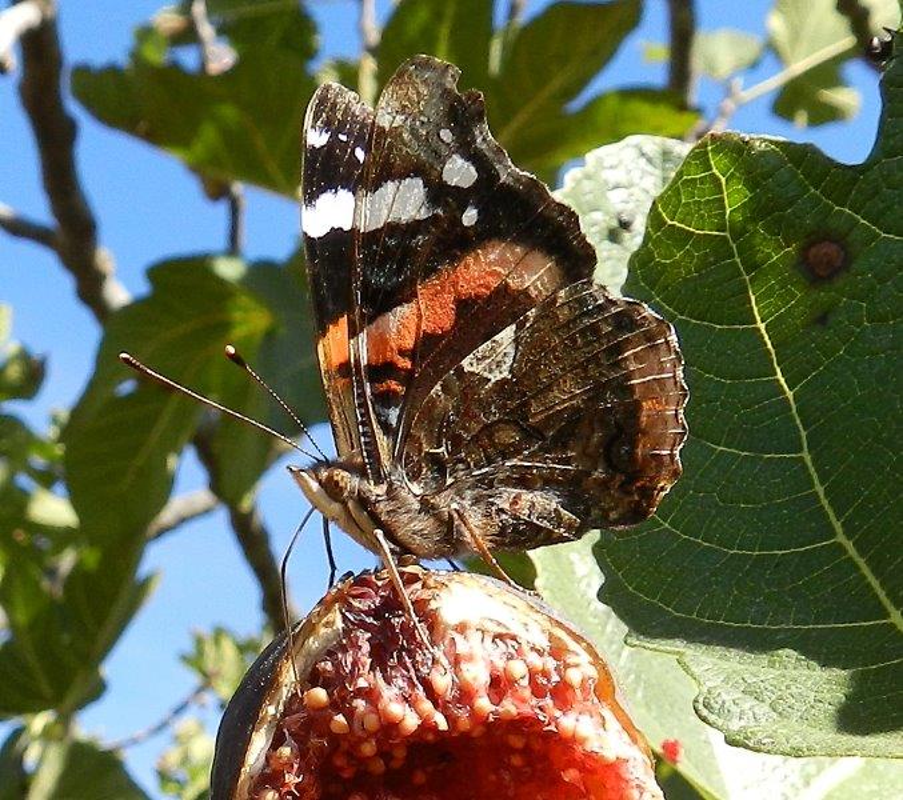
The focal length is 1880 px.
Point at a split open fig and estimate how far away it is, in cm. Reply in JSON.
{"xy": [431, 703], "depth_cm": 13.4}
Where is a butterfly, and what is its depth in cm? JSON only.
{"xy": [468, 336], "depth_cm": 14.8}
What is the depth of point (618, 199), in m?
0.141
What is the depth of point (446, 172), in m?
0.147
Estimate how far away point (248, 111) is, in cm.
22.0
